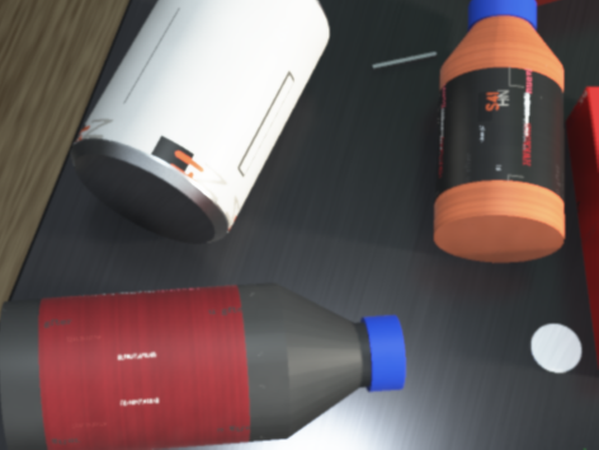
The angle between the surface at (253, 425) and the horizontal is 66°.
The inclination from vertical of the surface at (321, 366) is 52°.
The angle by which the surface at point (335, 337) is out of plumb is 58°.
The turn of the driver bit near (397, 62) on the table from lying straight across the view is 15°.
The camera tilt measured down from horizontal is 68°.
